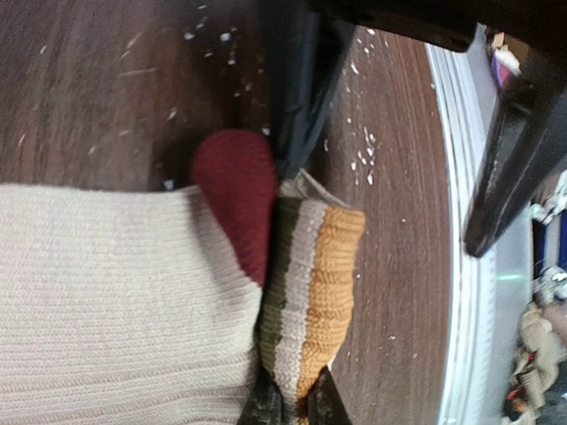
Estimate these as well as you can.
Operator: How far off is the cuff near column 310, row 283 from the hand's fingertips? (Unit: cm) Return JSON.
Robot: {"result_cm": 4.1}
